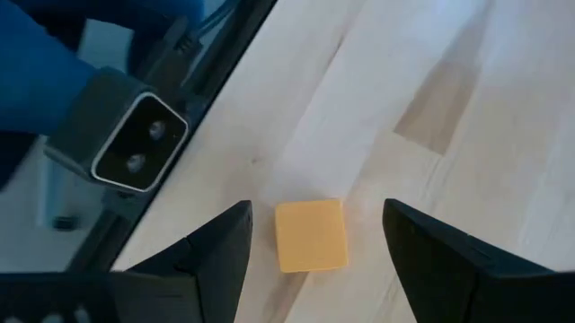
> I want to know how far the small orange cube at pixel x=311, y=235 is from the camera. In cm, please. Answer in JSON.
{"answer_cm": 12.7}
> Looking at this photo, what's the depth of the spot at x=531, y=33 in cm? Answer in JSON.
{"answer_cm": 17.6}
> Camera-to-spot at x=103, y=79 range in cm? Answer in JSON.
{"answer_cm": 11.4}
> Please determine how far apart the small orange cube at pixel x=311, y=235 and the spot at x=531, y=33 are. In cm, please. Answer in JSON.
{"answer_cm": 18.3}
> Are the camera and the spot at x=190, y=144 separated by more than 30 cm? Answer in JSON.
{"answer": false}
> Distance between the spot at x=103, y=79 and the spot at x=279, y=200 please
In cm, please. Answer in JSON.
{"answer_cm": 9.9}
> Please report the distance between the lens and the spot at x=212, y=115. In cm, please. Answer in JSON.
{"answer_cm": 17.5}
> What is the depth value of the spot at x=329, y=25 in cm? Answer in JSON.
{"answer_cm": 18.4}
